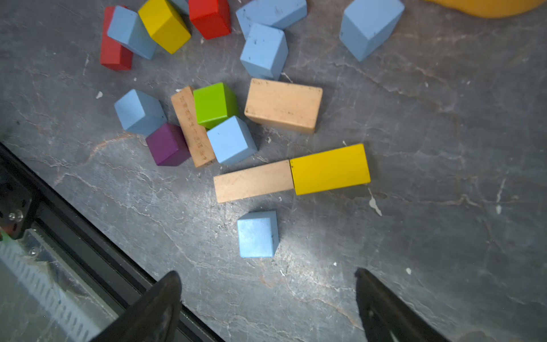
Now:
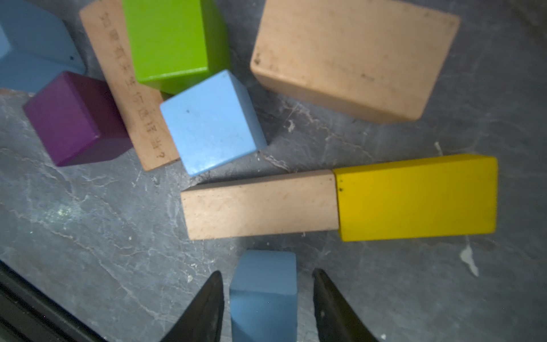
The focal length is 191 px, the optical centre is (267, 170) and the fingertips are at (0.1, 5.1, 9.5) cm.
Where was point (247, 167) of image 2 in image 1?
[248, 163]
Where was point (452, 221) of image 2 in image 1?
[348, 178]
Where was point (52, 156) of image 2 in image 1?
[155, 162]
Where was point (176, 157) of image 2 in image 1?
[212, 158]
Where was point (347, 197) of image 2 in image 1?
[295, 170]
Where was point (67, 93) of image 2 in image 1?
[166, 130]
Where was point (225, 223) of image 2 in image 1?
[236, 191]
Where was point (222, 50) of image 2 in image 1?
[233, 107]
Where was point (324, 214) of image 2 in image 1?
[286, 181]
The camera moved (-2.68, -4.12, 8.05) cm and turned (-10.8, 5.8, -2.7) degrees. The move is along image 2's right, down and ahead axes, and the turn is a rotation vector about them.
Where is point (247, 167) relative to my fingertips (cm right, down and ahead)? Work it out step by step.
Match in image 1: (248, 163)
Lens distortion: small
Without the rotation = (248, 163) rotated by (10.8, -5.8, 2.7) degrees = (229, 124)
Shift in y = 124 − 167 = -43 px
Pixels from centre = 124 − 170 = -46 px
Depth = (focal length × move down − pixels from centre × move ahead) / shift = (191 × (-4.12) − (-46) × 8.05) / (-43) = (-786.92 − (-370.3)) / (-43) = -416.62 / (-43) = 9.7 cm
Right of the camera = (x − centre x) × depth / focal length = (247 − 267) × 9.7 / 191 = -1.0 cm
Down from the camera = (y − centre y) × depth / focal length = (167 − 170) × 9.7 / 191 = -0.2 cm
Offset = (right, down, depth) − fingertips = (-1.0, -0.2, 9.7) − (0.1, 5.1, 9.5) = (-1.1, -5.3, 0.2) cm
Would the fingertips close on that exact spot? no
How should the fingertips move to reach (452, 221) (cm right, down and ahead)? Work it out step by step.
Match in image 1: (348, 178)
Lens distortion: small
Without the rotation = (348, 178) rotated by (10.8, -5.8, 2.7) degrees = (327, 145)
Shift in x = 327 − 452 = -125 px
Pixels from centre = 327 − 267 = 60 px
Depth = (focal length × move right − pixels from centre × move ahead) / shift = (191 × (-2.68) − 60 × 8.05) / (-125) = (-511.88 − 483) / (-125) = -994.88 / (-125) = 8.0 cm
Right of the camera = (x − centre x) × depth / focal length = (452 − 267) × 8.0 / 191 = 7.7 cm
Down from the camera = (y − centre y) × depth / focal length = (221 − 170) × 8.0 / 191 = 2.1 cm
Offset = (right, down, depth) − fingertips = (7.7, 2.1, 8.0) − (0.1, 5.1, 9.5) = (7.6, -3.0, -1.5) cm
Would the fingertips close on that exact spot? no
